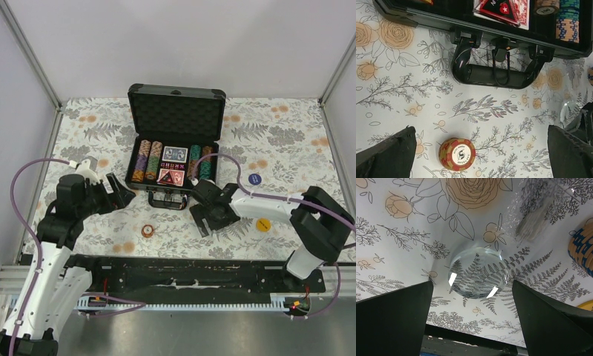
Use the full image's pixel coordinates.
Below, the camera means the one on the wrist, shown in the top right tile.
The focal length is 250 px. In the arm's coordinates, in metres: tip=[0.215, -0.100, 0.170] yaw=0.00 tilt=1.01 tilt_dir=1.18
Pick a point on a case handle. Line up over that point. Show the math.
Case handle: at (496, 74)
Going straight down, the gripper lands at: (409, 120)
Offset right in the image ≈ 0.106 m
Offset up in the image ≈ 0.058 m
Image right, in the arm's axes = (cos(yaw), sin(yaw)) = (cos(0.00), sin(0.00)) = (1.000, 0.000)
Image up, in the arm's axes = (-sin(yaw), cos(yaw)) = (0.000, 1.000)
Move = offset right * image right + offset up * image up = 0.106 * (1.000, 0.000) + 0.058 * (0.000, 1.000) = (0.106, 0.058) m
Goal = tip + move = (0.215, -0.100) + (0.106, 0.058) = (0.321, -0.042) m
Length of the move = sqrt(0.106^2 + 0.058^2) = 0.121 m
Already lined up (within 0.02 m)? 0.121 >= 0.02, so no
